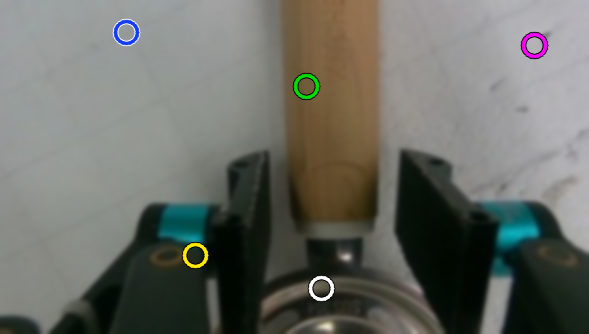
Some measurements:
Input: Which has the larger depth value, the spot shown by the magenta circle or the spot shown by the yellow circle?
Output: The spot shown by the magenta circle.
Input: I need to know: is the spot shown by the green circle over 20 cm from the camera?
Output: No.
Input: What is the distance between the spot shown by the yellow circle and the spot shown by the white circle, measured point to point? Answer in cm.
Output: 3.3 cm.
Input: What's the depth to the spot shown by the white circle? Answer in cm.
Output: 8.9 cm.
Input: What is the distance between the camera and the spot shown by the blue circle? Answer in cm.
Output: 11.1 cm.
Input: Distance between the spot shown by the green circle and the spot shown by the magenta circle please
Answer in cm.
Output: 6.6 cm.
